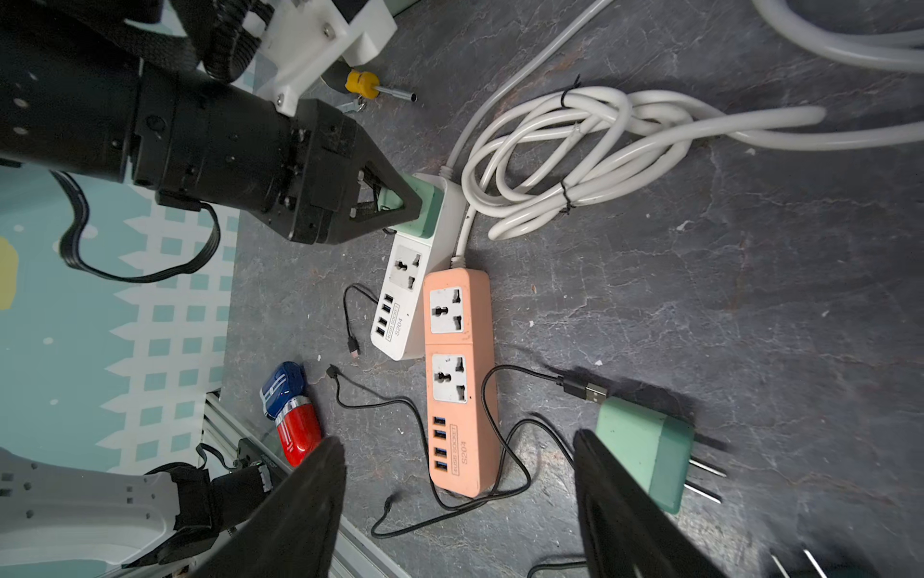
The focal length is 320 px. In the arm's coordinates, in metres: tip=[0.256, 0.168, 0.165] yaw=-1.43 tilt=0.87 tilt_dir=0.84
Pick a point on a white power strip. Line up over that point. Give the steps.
White power strip: pixel (400, 300)
Where the gripper would land: (456, 464)
Offset right in the picture ≈ -0.158 m
Offset up in the picture ≈ 0.064 m
Picture right, in the arm's axes = (cos(yaw), sin(yaw)) = (cos(-1.43), sin(-1.43)) = (0.140, -0.990)
Picture up, in the arm's axes = (-sin(yaw), cos(yaw)) = (0.990, 0.140)
Move = offset right × picture right + offset up × picture up = -0.158 × (0.140, -0.990) + 0.064 × (0.990, 0.140) = (0.041, 0.165) m
New position = tip + move = (0.256, 0.168) + (0.041, 0.165) = (0.297, 0.333) m
Distance to move = √(0.041² + 0.165²) = 0.170 m
Lined up already (within 0.02 m)? 0.170 ≥ 0.02, so no
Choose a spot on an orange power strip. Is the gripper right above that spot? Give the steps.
Orange power strip: pixel (456, 374)
Where the gripper would land: (456, 464)
Offset right in the picture ≈ -0.095 m
Offset up in the picture ≈ 0.006 m
Picture right, in the arm's axes = (cos(yaw), sin(yaw)) = (cos(-1.43), sin(-1.43)) = (0.140, -0.990)
Picture up, in the arm's axes = (-sin(yaw), cos(yaw)) = (0.990, 0.140)
Move = offset right × picture right + offset up × picture up = -0.095 × (0.140, -0.990) + 0.006 × (0.990, 0.140) = (-0.007, 0.095) m
New position = tip + move = (0.256, 0.168) + (-0.007, 0.095) = (0.249, 0.263) m
Distance to move = √((-0.007)² + 0.095²) = 0.095 m
Lined up (within 0.02 m)? 0.095 ≥ 0.02, so no
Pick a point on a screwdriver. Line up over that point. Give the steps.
Screwdriver: pixel (362, 82)
Where the gripper would land: (456, 464)
Offset right in the picture ≈ -0.227 m
Offset up in the picture ≈ 0.302 m
Picture right, in the arm's axes = (cos(yaw), sin(yaw)) = (cos(-1.43), sin(-1.43)) = (0.140, -0.990)
Picture up, in the arm's axes = (-sin(yaw), cos(yaw)) = (0.990, 0.140)
Move = offset right × picture right + offset up × picture up = -0.227 × (0.140, -0.990) + 0.302 × (0.990, 0.140) = (0.267, 0.267) m
New position = tip + move = (0.256, 0.168) + (0.267, 0.267) = (0.523, 0.435) m
Distance to move = √(0.267² + 0.267²) = 0.378 m
Lined up already (within 0.02 m)? 0.378 ≥ 0.02, so no
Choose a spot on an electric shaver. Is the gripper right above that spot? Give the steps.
Electric shaver: pixel (290, 417)
Where the gripper would land: (456, 464)
Offset right in the picture ≈ -0.353 m
Offset up in the picture ≈ -0.059 m, ignoring height (the point only appears above the landing spot because of the viewpoint)
Picture right, in the arm's axes = (cos(yaw), sin(yaw)) = (cos(-1.43), sin(-1.43)) = (0.140, -0.990)
Picture up, in the arm's axes = (-sin(yaw), cos(yaw)) = (0.990, 0.140)
Move = offset right × picture right + offset up × picture up = -0.353 × (0.140, -0.990) + (-0.059) × (0.990, 0.140) = (-0.108, 0.341) m
New position = tip + move = (0.256, 0.168) + (-0.108, 0.341) = (0.148, 0.509) m
Distance to move = √((-0.108)² + 0.341²) = 0.358 m
Lined up (within 0.02 m)? 0.358 ≥ 0.02, so no
